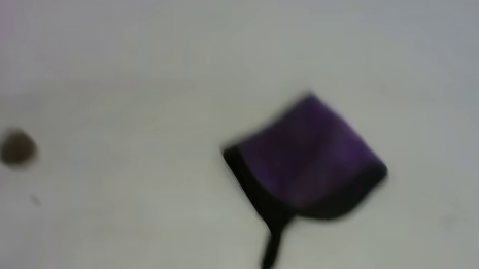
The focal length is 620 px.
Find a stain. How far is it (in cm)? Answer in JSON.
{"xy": [16, 146], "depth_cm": 57.7}
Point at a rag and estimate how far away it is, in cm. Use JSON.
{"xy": [304, 165], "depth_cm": 57.4}
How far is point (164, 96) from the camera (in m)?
0.607
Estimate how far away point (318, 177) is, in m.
0.570
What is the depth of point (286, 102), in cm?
61.3
